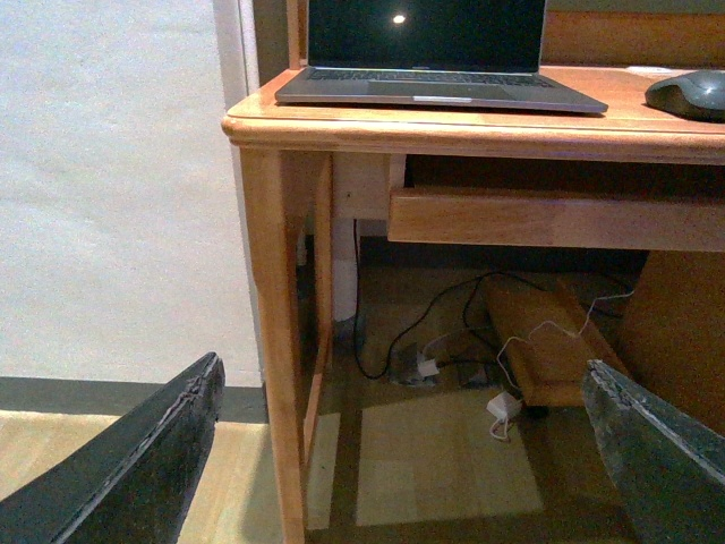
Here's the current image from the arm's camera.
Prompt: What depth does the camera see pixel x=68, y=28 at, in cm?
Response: Pixel x=68, y=28 sits about 58.9 centimetres away.

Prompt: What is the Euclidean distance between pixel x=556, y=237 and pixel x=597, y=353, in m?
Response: Best guess: 0.841 metres.

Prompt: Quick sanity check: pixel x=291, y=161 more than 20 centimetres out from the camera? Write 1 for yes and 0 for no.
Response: 1

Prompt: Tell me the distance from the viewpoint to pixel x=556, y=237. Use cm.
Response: Pixel x=556, y=237 sits about 39.9 centimetres away.

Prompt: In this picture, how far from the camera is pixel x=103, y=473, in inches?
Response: Roughly 2.5 inches from the viewpoint.

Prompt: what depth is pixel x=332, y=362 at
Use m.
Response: 1.161 metres or so.

